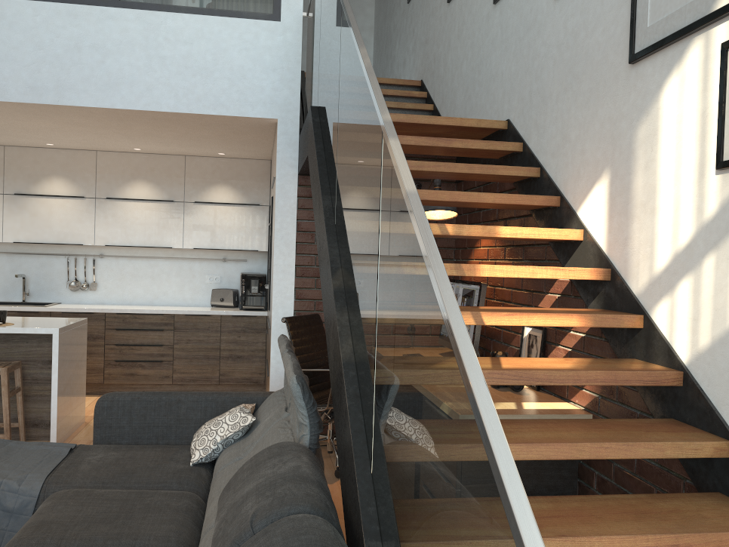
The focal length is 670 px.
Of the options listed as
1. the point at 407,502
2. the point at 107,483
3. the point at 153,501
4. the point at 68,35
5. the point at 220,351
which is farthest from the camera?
the point at 220,351

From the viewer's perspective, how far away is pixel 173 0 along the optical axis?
4.76 m

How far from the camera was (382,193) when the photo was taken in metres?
1.76

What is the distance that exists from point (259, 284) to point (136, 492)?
407 centimetres

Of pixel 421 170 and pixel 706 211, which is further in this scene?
pixel 421 170

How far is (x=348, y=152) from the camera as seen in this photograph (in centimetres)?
247

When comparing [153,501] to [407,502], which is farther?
[153,501]

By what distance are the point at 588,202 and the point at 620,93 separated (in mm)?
498

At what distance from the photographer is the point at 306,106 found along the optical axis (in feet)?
16.0

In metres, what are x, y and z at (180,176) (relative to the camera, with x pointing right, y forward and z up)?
(-1.86, 6.77, 0.98)

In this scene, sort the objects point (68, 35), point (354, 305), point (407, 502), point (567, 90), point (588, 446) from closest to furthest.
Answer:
point (407, 502), point (588, 446), point (354, 305), point (567, 90), point (68, 35)

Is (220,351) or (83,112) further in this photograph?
(220,351)

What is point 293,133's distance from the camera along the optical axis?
487cm

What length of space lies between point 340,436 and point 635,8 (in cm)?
203

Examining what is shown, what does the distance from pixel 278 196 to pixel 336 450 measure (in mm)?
1844

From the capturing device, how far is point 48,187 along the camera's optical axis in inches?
259

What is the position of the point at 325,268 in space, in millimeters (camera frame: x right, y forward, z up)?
(-159, 2729, 19)

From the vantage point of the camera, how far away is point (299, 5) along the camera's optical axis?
4.86 metres

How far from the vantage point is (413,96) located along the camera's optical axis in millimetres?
6013

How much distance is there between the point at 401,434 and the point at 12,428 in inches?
171

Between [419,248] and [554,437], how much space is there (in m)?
1.02

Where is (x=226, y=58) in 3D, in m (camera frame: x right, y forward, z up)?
(-0.99, 4.78, 1.54)

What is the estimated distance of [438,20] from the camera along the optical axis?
18.8ft
